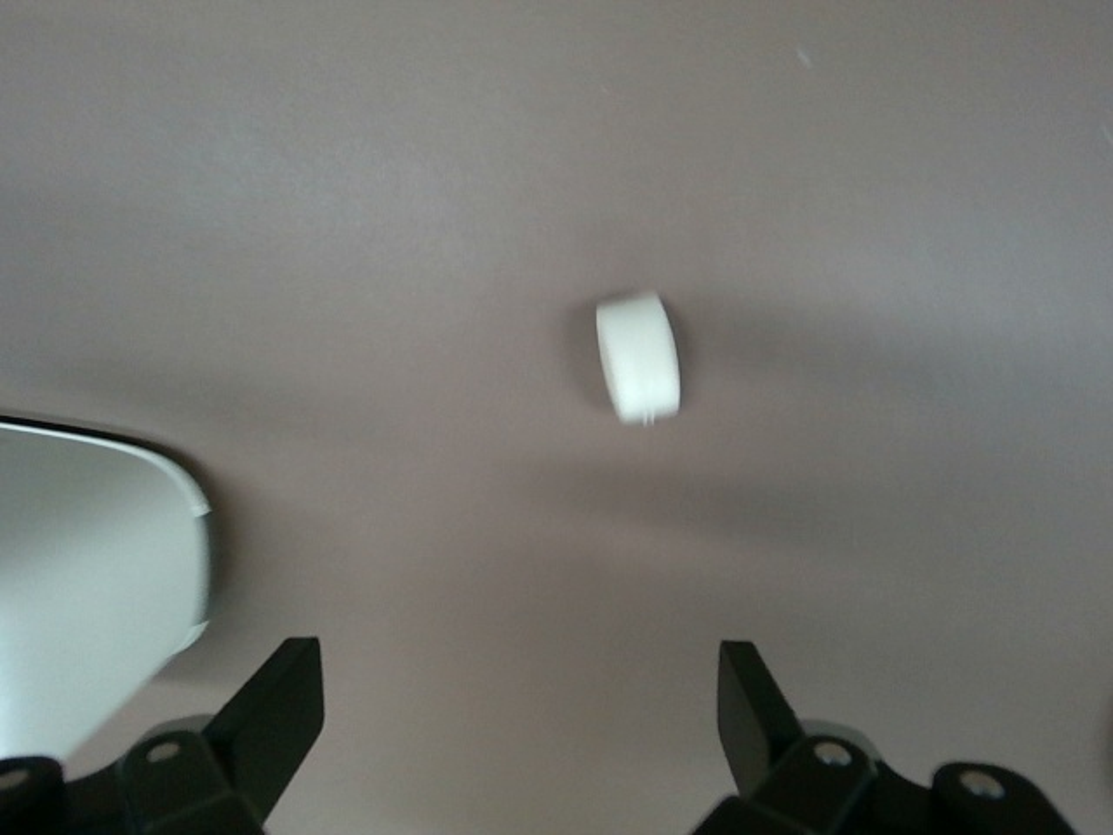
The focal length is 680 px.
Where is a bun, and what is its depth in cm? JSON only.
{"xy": [637, 359], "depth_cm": 34.2}
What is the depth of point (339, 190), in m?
0.357
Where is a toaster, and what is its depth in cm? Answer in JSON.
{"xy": [86, 592], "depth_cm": 31.8}
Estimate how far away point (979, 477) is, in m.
0.390
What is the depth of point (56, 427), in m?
0.382
